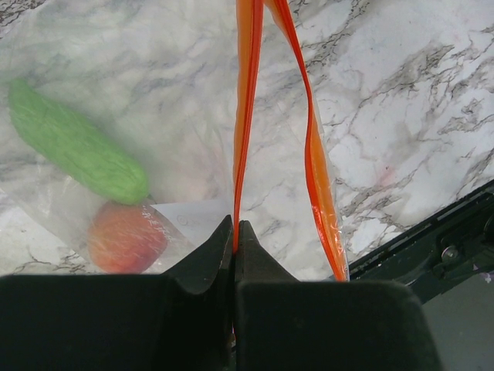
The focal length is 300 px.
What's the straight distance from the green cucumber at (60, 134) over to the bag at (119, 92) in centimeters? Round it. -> 6
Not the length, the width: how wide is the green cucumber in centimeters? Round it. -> 5
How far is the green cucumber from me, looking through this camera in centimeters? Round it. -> 26
